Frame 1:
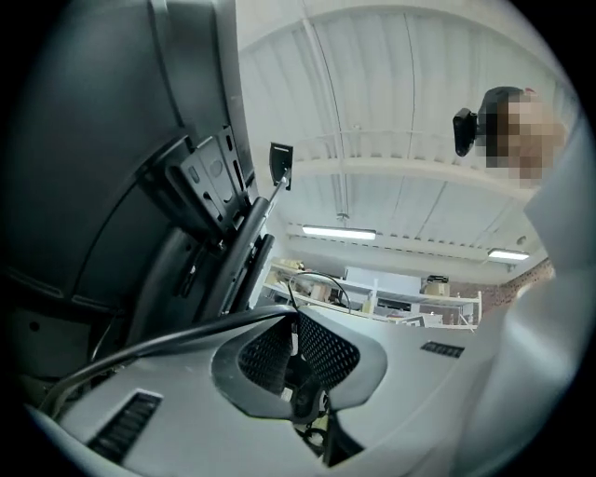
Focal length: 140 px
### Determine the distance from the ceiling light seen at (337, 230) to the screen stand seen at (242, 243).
2.0m

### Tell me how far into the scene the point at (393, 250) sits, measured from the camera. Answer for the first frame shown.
2.8m

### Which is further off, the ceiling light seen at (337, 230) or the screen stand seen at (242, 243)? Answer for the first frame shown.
the ceiling light

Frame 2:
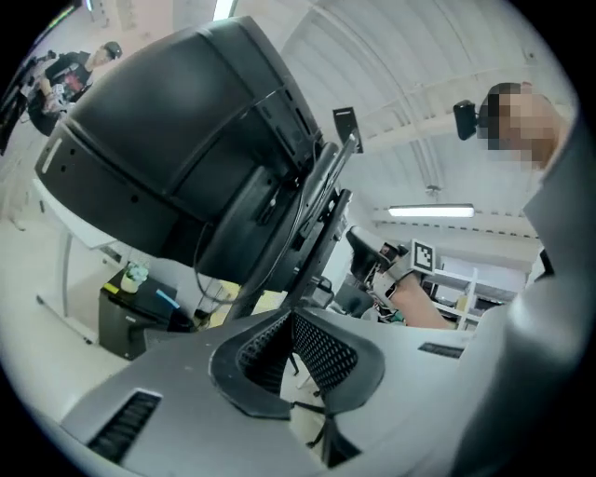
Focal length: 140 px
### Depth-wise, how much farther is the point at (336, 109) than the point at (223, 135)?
0.3m

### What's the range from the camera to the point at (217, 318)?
1.1m

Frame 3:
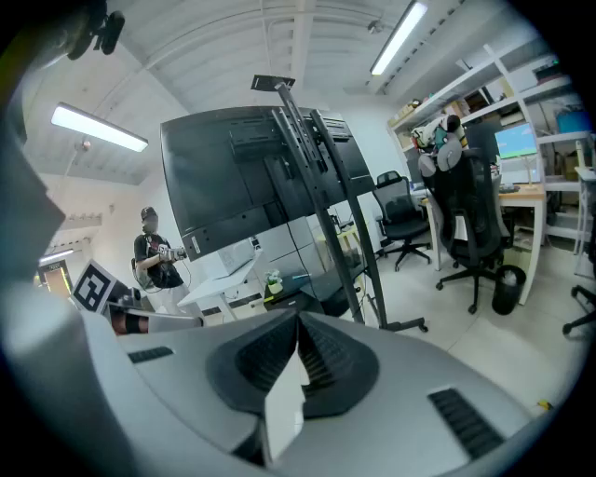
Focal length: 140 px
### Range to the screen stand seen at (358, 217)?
0.7m

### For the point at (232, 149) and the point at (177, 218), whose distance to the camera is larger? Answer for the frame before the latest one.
the point at (232, 149)

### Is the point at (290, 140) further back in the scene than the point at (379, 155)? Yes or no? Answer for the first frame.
yes

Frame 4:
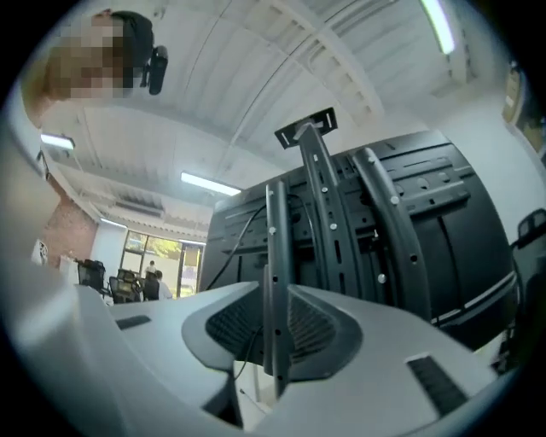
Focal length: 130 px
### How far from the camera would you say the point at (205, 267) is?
0.6m

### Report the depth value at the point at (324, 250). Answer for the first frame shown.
3.4m

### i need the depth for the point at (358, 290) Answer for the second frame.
2.1m

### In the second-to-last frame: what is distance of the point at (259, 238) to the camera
1.4m

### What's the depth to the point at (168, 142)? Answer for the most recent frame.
1.5m

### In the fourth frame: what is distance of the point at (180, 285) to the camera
3.8m

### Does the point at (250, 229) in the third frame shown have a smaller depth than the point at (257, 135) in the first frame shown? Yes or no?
yes

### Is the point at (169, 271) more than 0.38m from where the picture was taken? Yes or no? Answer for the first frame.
no

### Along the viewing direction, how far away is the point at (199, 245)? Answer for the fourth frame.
4.7m

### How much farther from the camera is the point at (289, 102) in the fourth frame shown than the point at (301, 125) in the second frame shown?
0.9m

